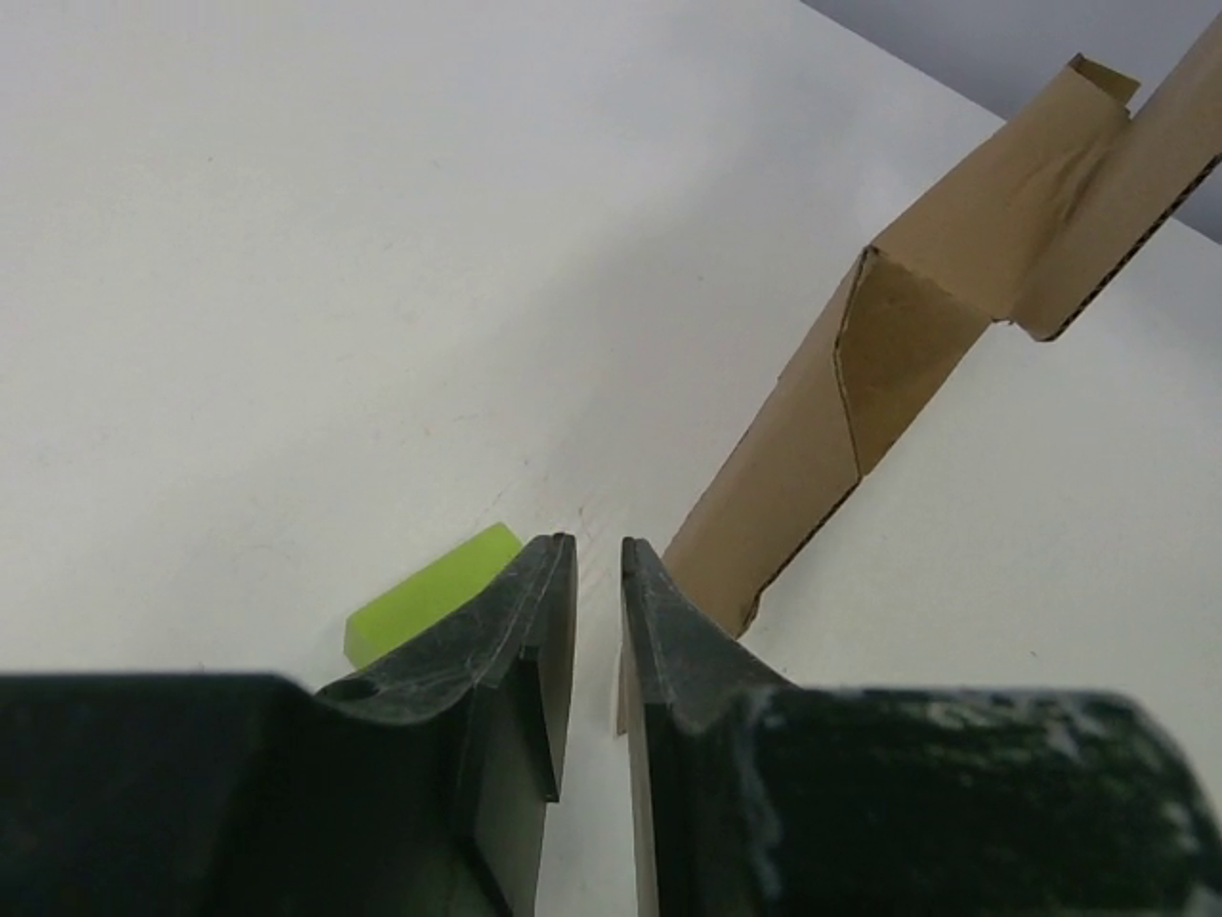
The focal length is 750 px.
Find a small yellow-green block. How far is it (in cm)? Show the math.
Position in the image: (451, 581)
Edges: (344, 649), (518, 539)
Span in pixels = √((518 - 344)² + (649 - 539)²) = 206 px
Actual span ≈ 5.4 cm
Depth = focal length × actual span / span in pixels = 750 × 5.4 / 206 = 19.7 cm
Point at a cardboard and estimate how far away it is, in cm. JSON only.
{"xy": [1016, 239], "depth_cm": 16.8}
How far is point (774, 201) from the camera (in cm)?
40.8
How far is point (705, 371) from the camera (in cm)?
31.3
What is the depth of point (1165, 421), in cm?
40.4
